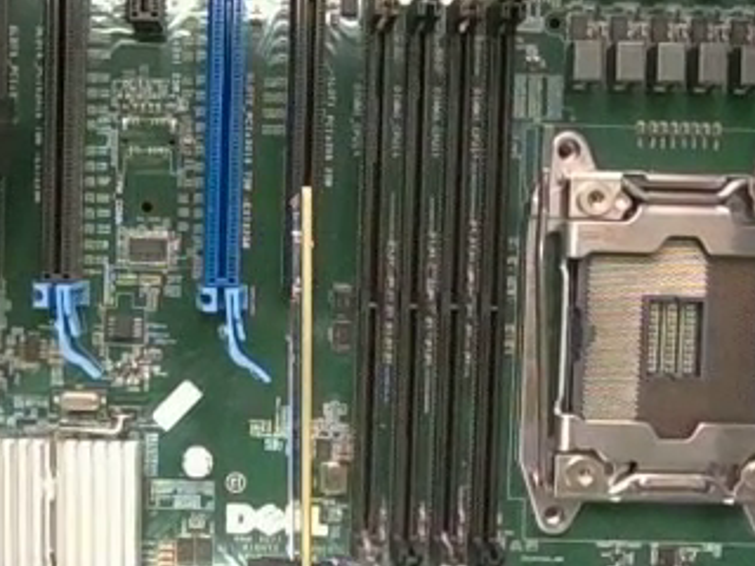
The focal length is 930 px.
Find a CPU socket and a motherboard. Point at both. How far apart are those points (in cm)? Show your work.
CPU socket: at (671, 310), depth ~ 23.6 cm
Motherboard: at (440, 215), depth ~ 23.6 cm
Difference in the image plane ~ 6.4 cm
Depth difference = 23.6 - 23.6 = 0.0 cm
Distance = sqrt(difference in the image plane**2 + depth difference**2) = sqrt(6.4**2 + 0.0**2) = 6.4 cm
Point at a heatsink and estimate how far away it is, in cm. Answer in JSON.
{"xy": [50, 522], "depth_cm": 23.4}
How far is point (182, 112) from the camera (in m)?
0.237
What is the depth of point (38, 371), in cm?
24.1
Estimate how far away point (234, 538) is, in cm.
24.2
